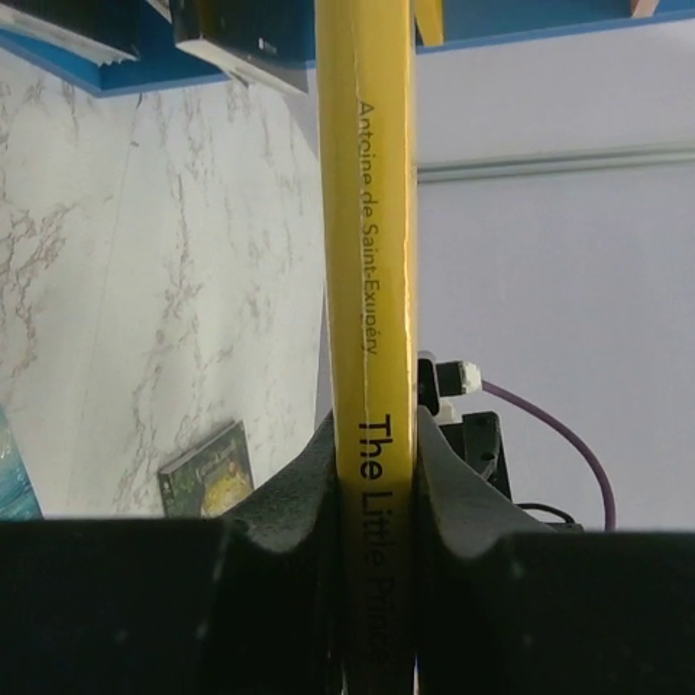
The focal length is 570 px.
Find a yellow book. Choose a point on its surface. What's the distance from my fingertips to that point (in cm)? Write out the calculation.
Where the fingertips would meet: at (378, 420), depth ~ 14.9 cm
Yellow book: at (365, 35), depth ~ 7.8 cm
Forward = object depth - fingertip depth = 7.8 - 14.9 = -7.1 cm
Right of the fingertips ~ -0.1 cm
Down from the fingertips ~ -6.2 cm
Distance = sqrt(forward**2 + right**2 + down**2) = sqrt((-7.1)**2 + (-0.1)**2 + (-6.2)**2) = 9.4 cm
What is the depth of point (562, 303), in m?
0.935
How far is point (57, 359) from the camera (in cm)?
40.1
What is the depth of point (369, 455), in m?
0.093
